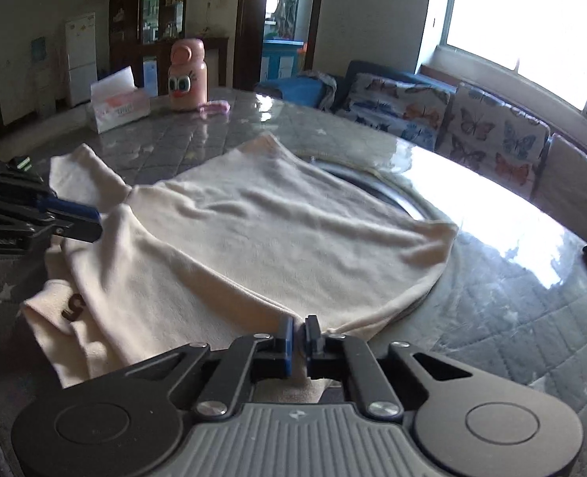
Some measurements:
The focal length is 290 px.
Estimate how far from the lens the spot at pixel (494, 338) is. Tell me briefly. Answer: Around 191 mm.
I'd like the distance from the camera to the spot at pixel (356, 133). Tell me briefly. Answer: Somewhere near 508 mm.
Any idea how far the spot at pixel (61, 197) is from the spot at pixel (364, 55)? Tell me briefly. Answer: Best guess: 2049 mm.
What's the range from the camera to the spot at pixel (364, 55)? Tell me briefly. Answer: Roughly 1715 mm from the viewpoint.
what is distance of the spot at pixel (61, 197) to the camera
Answer in a sentence. Answer: The camera is 276 mm from the spot at pixel (61, 197).
the depth at the spot at pixel (58, 209)? Tell me briefly. Answer: Roughly 164 mm.
